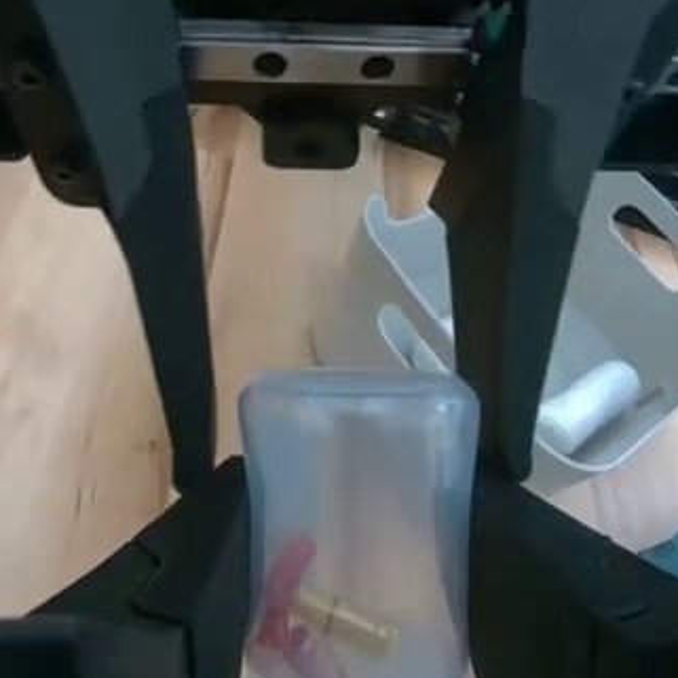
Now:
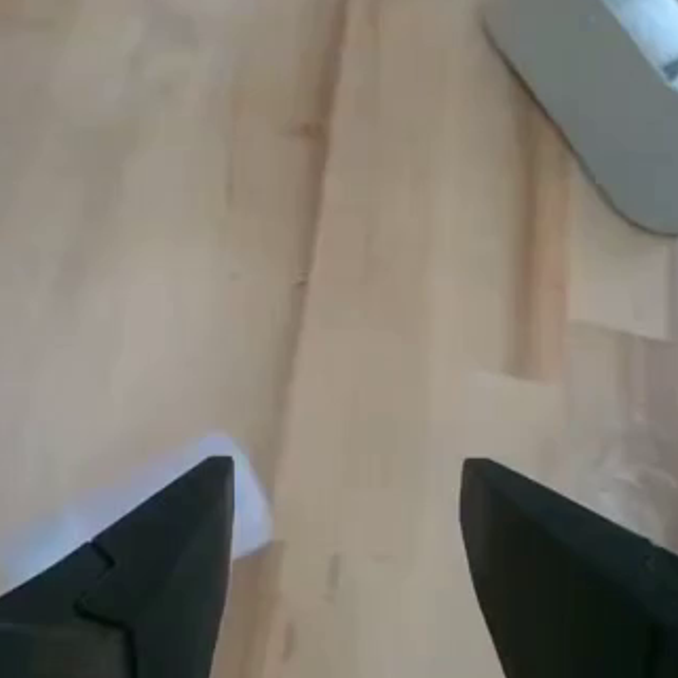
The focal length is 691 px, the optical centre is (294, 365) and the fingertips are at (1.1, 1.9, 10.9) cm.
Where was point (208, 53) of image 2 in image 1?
[68, 381]
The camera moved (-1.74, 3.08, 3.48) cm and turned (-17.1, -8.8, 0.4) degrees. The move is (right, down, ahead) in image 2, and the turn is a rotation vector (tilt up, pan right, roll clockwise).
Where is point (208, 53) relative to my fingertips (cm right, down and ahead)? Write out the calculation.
In image 1: (68, 381)
Lens distortion: small
Without the rotation = (68, 381) rotated by (17.1, 8.8, -0.4) degrees = (175, 174)
Parallax in y = 174 - 53 = 121 px
Pixels from centre = 174 - 365 = -191 px
Depth = (focal length * move down - pixels from centre * move ahead) / parallax = (691 * 3.08 - (-191) * 3.48) / 121 = (2128.28 - (-664.68)) / 121 = 2792.96 / 121 = 23.1 cm
Right of the camera = (x - centre x) * depth / focal length = (208 - 294) * 23.1 / 691 = -2.9 cm
Down from the camera = (y - centre y) * depth / focal length = (53 - 365) * 23.1 / 691 = -10.4 cm
From the fingertips = (right, down, depth) - fingertips = (-2.9, -10.4, 23.1) - (1.1, 1.9, 10.9) = (-4.0, -12.3, 12.2) cm
Between the fingers? no
